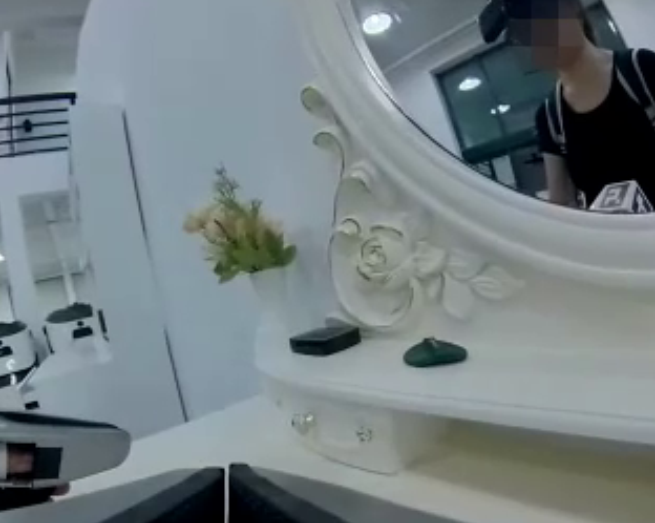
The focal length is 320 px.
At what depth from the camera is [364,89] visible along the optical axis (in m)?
0.339

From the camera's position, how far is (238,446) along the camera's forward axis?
32.2 centimetres

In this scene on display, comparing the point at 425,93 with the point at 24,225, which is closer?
the point at 425,93

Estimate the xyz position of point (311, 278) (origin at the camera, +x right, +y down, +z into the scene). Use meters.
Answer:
(-0.022, 0.025, 0.477)

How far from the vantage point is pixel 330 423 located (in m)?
0.274

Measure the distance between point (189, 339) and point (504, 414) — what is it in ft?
3.365

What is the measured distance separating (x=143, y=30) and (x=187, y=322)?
3.522ft

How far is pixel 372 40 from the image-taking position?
0.355m

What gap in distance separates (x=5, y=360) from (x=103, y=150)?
5.809 feet

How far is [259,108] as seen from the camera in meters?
0.522

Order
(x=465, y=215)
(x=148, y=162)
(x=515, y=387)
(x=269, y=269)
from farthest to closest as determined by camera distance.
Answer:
(x=148, y=162), (x=269, y=269), (x=465, y=215), (x=515, y=387)

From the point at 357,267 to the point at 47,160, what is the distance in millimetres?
3653

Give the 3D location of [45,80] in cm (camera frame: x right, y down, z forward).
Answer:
(-322.5, -245.3, 271.8)

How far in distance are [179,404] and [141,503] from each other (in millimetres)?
1382

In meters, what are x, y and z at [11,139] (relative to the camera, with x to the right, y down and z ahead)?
(-3.143, -1.477, 2.221)

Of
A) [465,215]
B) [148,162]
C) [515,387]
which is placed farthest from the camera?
[148,162]

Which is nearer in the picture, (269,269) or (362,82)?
(362,82)

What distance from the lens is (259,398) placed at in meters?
0.471

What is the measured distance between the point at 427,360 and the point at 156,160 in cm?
105.7

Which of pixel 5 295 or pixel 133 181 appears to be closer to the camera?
pixel 133 181

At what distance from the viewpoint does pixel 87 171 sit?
1.074 metres

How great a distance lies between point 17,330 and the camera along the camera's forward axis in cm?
158.1

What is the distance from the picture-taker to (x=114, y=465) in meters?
0.139
